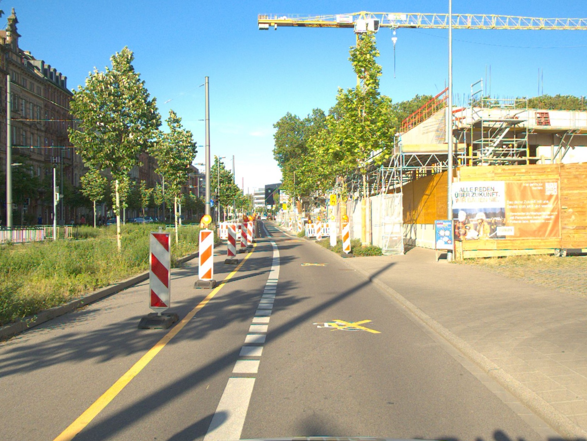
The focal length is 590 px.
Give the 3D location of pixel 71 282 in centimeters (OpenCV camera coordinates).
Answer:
(-442, 118, 1191)

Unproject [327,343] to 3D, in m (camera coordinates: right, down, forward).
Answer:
(0.41, 1.41, 7.12)

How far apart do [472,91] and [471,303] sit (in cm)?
2551

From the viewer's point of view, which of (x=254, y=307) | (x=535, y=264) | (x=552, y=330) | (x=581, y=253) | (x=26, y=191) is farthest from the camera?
(x=26, y=191)

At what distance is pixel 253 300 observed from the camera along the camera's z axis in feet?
35.4

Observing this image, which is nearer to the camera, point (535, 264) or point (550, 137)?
point (535, 264)

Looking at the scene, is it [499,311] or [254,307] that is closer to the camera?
[499,311]

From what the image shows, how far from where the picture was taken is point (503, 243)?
1822 centimetres

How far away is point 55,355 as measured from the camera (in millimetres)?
6464

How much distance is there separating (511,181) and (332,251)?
1023 centimetres

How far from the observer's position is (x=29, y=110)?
74550 millimetres

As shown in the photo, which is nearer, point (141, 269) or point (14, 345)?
point (14, 345)

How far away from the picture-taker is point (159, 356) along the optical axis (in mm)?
6646

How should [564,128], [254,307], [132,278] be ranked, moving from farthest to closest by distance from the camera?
1. [564,128]
2. [132,278]
3. [254,307]

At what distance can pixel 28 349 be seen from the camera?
676 cm

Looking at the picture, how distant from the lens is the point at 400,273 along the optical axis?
15031mm

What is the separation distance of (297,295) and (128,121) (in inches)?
373

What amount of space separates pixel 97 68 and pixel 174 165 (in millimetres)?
10385

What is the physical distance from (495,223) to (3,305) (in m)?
14.7

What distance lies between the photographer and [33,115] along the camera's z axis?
7609cm

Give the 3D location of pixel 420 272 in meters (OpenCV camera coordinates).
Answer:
(3.28, 1.28, 15.20)

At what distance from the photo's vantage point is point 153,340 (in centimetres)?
729

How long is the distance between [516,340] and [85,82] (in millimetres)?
14764
